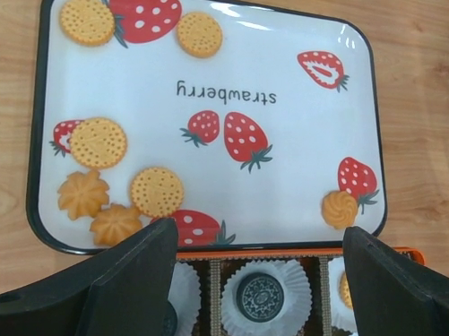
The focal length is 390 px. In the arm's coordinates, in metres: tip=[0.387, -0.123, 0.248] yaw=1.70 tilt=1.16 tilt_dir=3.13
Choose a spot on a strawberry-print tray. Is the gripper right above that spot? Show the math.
Strawberry-print tray: at (253, 118)
Spot straight below the gripper: (187, 259)
Gap right in the image ≈ 0.064 m
Gap up in the image ≈ 0.152 m
Image right, in the arm's axes = (cos(yaw), sin(yaw)) = (cos(1.70), sin(1.70)) = (-0.129, 0.992)
Image up, in the arm's axes = (-sin(yaw), cos(yaw)) = (-0.992, -0.129)
Move = gap right × image right + gap up × image up = 0.064 × (-0.129, 0.992) + 0.152 × (-0.992, -0.129) = (-0.159, 0.044) m
New position = tip + move = (0.387, -0.123) + (-0.159, 0.044) = (0.228, -0.079) m
Length of the move = √((-0.159)² + 0.044²) = 0.165 m
Lined up (within 0.02 m)? 0.165 ≥ 0.02, so no
